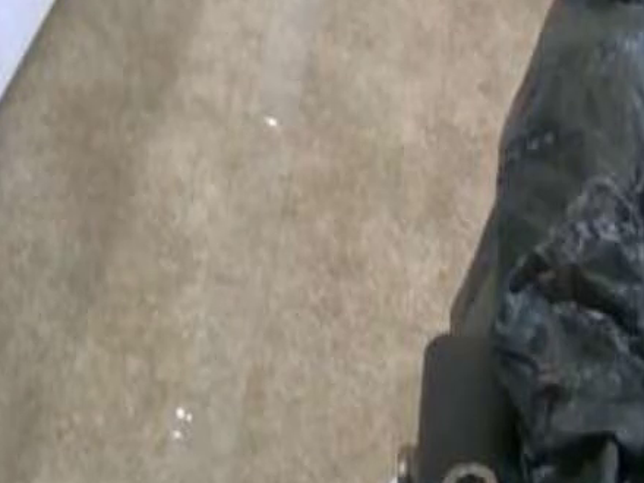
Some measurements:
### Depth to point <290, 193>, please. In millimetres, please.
Approximately 716 mm.

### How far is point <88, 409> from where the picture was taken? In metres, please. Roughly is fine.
I'd estimate 0.58 m.

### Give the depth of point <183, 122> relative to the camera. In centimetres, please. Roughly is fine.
About 75 cm from the camera.

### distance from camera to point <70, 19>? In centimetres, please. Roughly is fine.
81 cm or so.

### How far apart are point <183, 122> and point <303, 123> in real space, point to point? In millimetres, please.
approx 115 mm

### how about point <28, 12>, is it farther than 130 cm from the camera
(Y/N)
N

